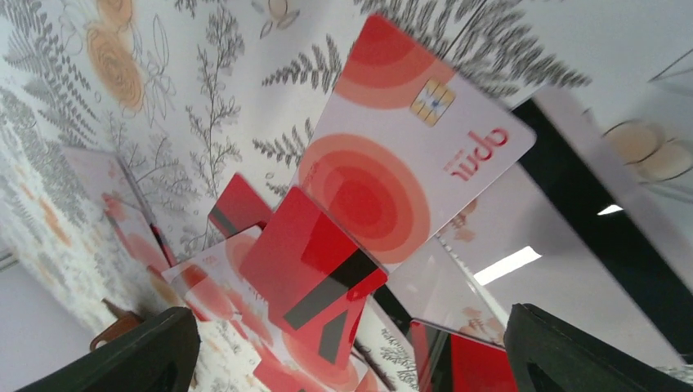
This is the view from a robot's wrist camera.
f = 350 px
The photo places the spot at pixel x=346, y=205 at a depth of 13 centimeters.
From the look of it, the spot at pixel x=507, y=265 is 11 centimeters from the camera.
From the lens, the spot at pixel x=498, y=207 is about 10 centimeters away.
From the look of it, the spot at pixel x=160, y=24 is 14 centimeters from the camera.
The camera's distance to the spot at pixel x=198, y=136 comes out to 16 centimeters.
